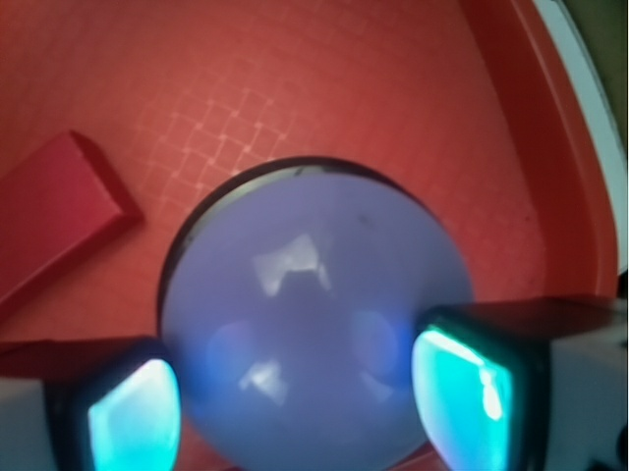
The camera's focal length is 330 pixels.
What's the distance to the dome near (310, 314) from the camera position? [inches] Just the number.
2.5
What's the distance to pixel (280, 326) from the camera position? [inches] Just the number.
2.5
What's the distance to pixel (167, 175) from the camera position? [inches] Just the number.
3.9
